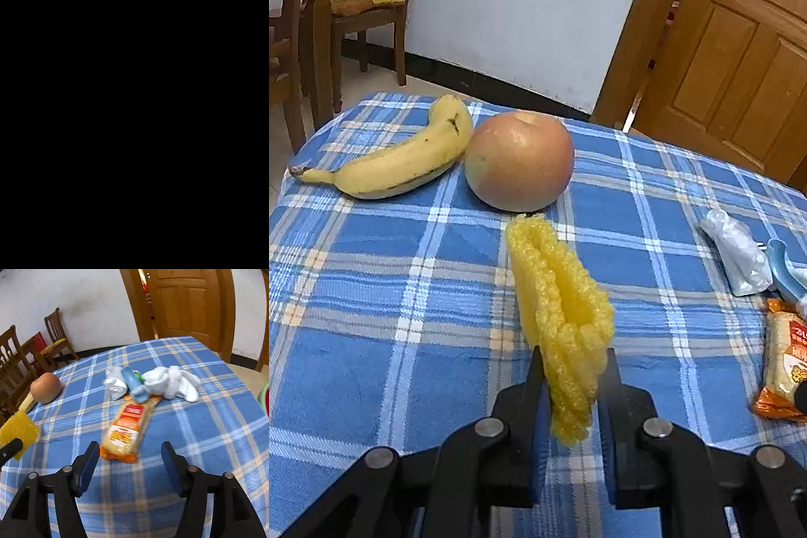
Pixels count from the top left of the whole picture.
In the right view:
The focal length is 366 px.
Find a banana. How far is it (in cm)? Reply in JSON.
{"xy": [399, 159], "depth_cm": 20.1}
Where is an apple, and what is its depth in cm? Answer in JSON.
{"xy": [519, 161], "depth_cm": 20.2}
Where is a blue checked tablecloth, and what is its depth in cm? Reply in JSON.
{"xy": [376, 322], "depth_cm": 15.9}
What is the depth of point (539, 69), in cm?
133.6
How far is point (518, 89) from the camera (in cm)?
141.8
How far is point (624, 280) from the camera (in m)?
0.227
